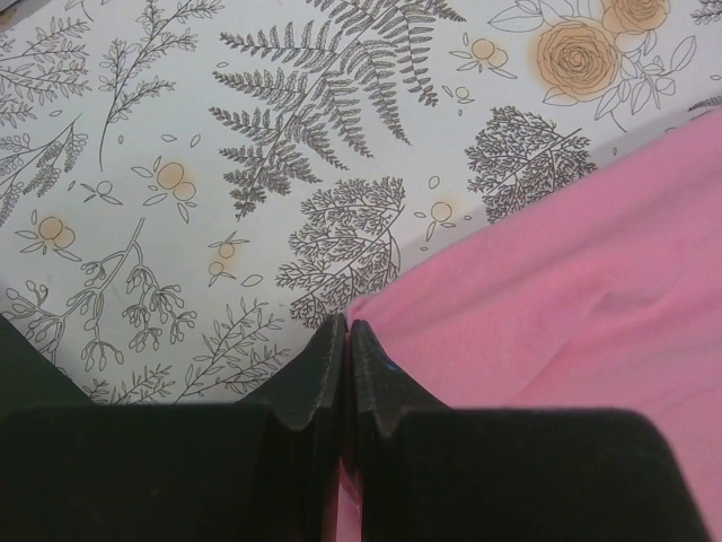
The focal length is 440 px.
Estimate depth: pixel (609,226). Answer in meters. 0.16
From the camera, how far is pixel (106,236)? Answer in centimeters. 19
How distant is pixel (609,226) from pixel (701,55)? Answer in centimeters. 12
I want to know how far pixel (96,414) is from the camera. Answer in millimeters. 33
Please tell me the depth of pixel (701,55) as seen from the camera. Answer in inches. 8
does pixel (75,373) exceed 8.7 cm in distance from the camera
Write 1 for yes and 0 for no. 1
